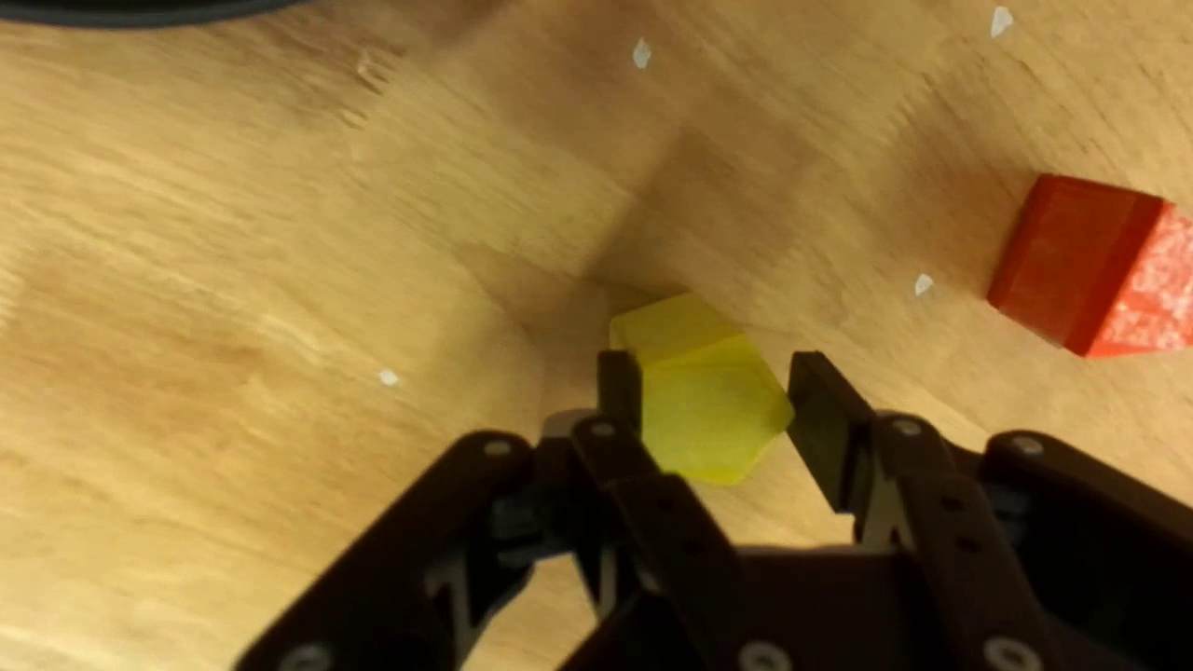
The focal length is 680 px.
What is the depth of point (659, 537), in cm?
8.9
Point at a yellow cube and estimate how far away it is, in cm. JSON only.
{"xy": [711, 421], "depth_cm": 15.8}
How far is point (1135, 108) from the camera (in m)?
0.188
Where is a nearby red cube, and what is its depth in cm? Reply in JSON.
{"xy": [1086, 266], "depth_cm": 17.3}
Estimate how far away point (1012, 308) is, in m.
0.195
